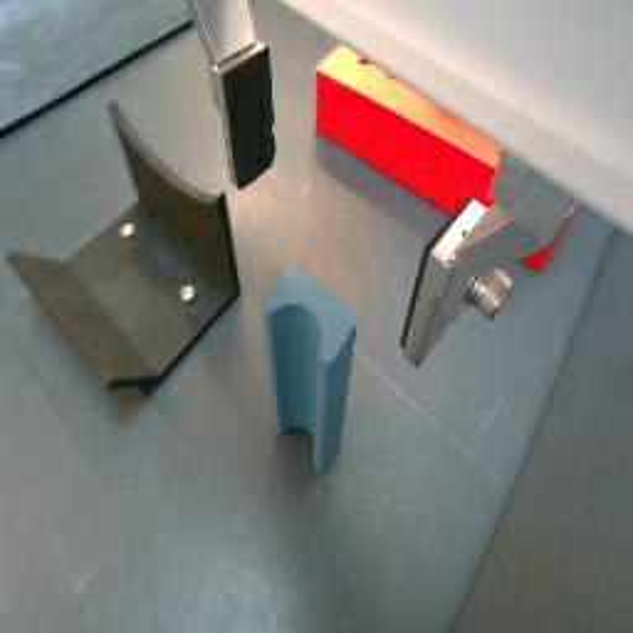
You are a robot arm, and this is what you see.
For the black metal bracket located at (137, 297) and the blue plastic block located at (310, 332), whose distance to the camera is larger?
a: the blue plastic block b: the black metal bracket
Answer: b
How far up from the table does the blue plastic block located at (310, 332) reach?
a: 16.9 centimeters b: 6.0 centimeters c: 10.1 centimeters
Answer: c
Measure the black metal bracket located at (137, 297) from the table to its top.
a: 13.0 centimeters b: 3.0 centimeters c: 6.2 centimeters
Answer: c
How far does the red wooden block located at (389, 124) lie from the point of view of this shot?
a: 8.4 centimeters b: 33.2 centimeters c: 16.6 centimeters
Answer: b
